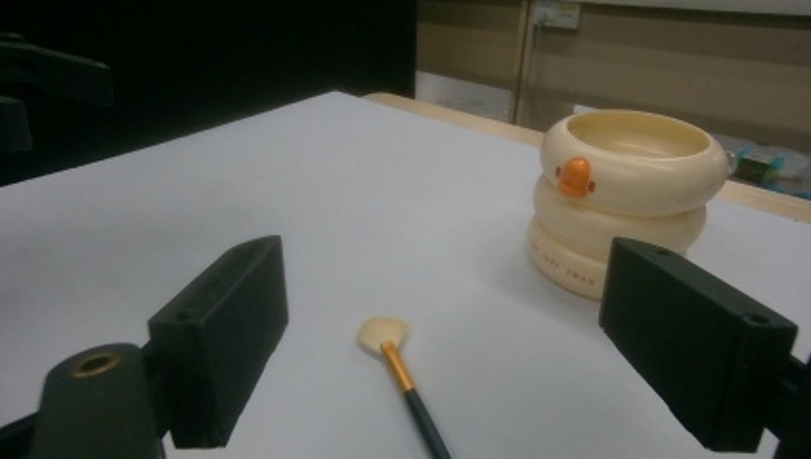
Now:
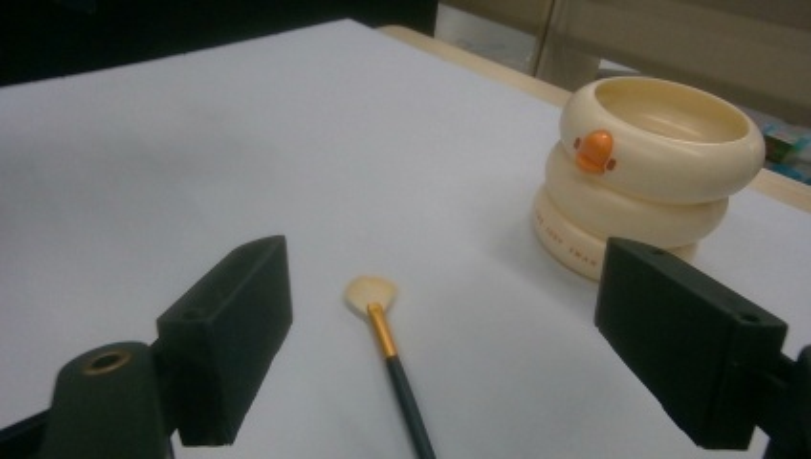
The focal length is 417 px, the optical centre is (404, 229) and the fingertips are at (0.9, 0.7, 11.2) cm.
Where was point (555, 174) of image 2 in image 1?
[543, 204]
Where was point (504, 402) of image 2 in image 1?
[523, 424]
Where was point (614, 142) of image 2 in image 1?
[591, 166]
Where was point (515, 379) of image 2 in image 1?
[531, 401]
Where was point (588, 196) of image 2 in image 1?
[575, 219]
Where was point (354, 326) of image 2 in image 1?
[370, 365]
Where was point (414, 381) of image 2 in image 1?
[433, 412]
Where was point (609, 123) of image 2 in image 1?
[584, 151]
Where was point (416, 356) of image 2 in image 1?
[433, 388]
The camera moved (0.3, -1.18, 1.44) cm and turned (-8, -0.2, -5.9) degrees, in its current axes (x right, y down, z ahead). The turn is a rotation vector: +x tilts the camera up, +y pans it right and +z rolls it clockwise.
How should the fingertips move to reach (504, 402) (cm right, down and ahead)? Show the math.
In image 1: (523, 424)
Lens distortion: small
With the camera's turn undone = (523, 424) rotated by (8, 0.2, 5.9) degrees = (501, 368)
Parallax in y = 368 − 402 = -34 px
Pixels from centre = 368 − 229 = 139 px
Depth = (focal length × move down − pixels from centre × move ahead) / parallax = (417 × (-1.18) − 139 × 1.44) / (-34) = (-492.06 − 200.16) / (-34) = -692.22 / (-34) = 20.4 cm
Right of the camera = (x − centre x) × depth / focal length = (504 − 404) × 20.4 / 417 = 4.9 cm
Down from the camera = (y − centre y) × depth / focal length = (402 − 229) × 20.4 / 417 = 8.5 cm
From the fingertips = (right, down, depth) − fingertips = (4.9, 8.5, 20.4) − (0.9, 0.7, 11.2) = (4.0, 7.8, 9.2) cm
Between the fingers? no
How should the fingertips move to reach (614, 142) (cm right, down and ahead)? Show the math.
In image 1: (591, 166)
Lens distortion: small
With the camera's turn undone = (591, 166) rotated by (8, 0.2, 5.9) degrees = (607, 125)
Parallax in y = 125 − 142 = -17 px
Pixels from centre = 125 − 229 = -104 px
Depth = (focal length × move down − pixels from centre × move ahead) / parallax = (417 × (-1.18) − (-104) × 1.44) / (-17) = (-492.06 − (-149.76)) / (-17) = -342.3 / (-17) = 20.1 cm
Right of the camera = (x − centre x) × depth / focal length = (614 − 404) × 20.1 / 417 = 10.1 cm
Down from the camera = (y − centre y) × depth / focal length = (142 − 229) × 20.1 / 417 = -4.2 cm
From the fingertips = (right, down, depth) − fingertips = (10.1, -4.2, 20.1) − (0.9, 0.7, 11.2) = (9.2, -4.9, 8.9) cm
Between the fingers? no
